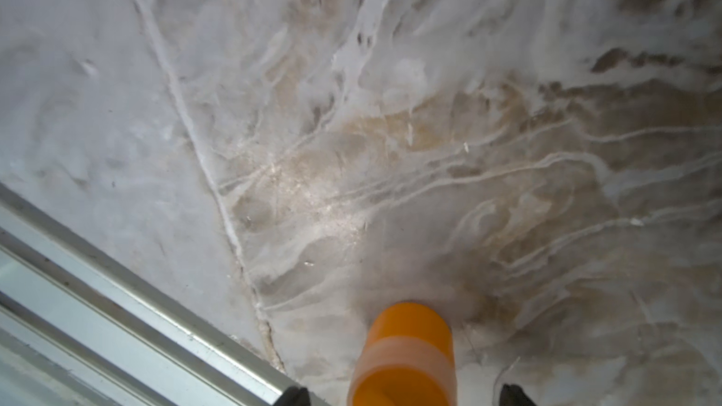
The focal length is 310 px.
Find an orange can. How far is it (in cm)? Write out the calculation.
Position in the image: (403, 389)
Edges: (351, 380), (456, 380)
Apparent span = 456 − 351 = 105 px
Actual span ≈ 3.2 cm
Depth = focal length × actual span / apparent span = 310 × 3.2 / 105 = 9.4 cm
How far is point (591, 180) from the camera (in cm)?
10.3
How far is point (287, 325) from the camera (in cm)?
12.9
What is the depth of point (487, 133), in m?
0.103
